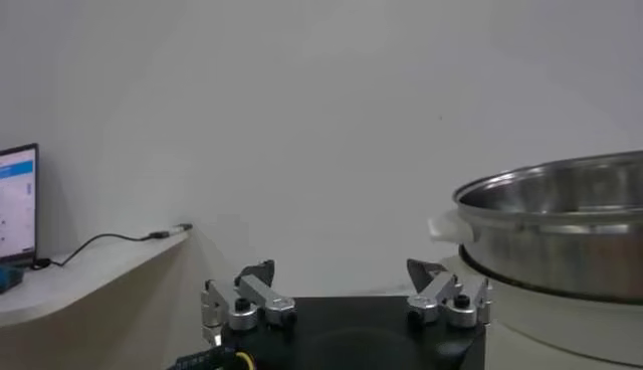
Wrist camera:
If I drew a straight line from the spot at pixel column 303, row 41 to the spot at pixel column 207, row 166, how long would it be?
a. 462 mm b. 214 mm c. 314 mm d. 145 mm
c.
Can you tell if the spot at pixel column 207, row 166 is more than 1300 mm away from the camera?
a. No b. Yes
a.
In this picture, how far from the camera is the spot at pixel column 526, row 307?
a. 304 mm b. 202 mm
a.
